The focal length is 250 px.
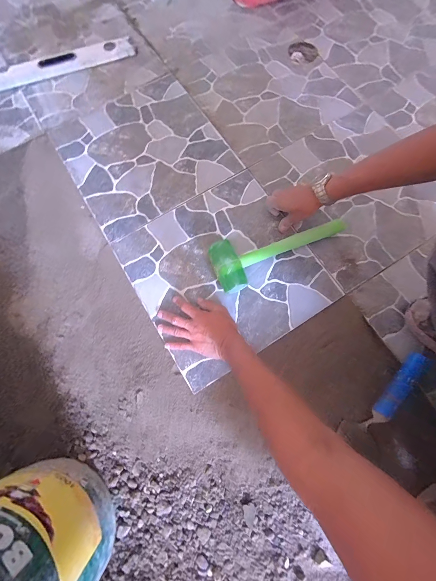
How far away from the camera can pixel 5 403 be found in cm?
52.5

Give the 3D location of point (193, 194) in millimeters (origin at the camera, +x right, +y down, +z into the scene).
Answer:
(-64, -246, 633)

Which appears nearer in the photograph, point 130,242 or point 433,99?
point 130,242

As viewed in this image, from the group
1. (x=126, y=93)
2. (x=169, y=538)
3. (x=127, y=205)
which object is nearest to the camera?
(x=169, y=538)

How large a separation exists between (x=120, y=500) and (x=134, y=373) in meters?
0.245

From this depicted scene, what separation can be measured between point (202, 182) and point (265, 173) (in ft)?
0.539

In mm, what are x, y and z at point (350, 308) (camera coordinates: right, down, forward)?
(297, 41, 555)

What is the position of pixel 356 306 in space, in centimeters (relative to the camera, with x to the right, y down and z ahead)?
(30.9, 3.6, 55.5)

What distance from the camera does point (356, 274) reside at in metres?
0.578

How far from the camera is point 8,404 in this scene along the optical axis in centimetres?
52.3

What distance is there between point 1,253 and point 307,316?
0.755 metres

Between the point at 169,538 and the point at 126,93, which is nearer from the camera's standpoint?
the point at 169,538

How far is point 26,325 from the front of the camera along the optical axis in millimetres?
572

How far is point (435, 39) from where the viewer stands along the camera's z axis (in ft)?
2.365

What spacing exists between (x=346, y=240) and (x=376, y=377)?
1.045 ft

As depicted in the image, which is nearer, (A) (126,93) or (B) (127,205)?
(B) (127,205)

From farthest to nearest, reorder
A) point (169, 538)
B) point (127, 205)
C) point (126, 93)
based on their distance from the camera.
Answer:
point (126, 93) → point (127, 205) → point (169, 538)

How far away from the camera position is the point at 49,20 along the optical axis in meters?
0.771

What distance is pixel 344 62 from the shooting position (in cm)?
71.6

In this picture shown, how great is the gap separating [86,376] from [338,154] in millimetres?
815

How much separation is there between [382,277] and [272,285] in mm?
257

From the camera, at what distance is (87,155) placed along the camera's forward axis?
26.15 inches

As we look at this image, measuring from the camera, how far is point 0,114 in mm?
698
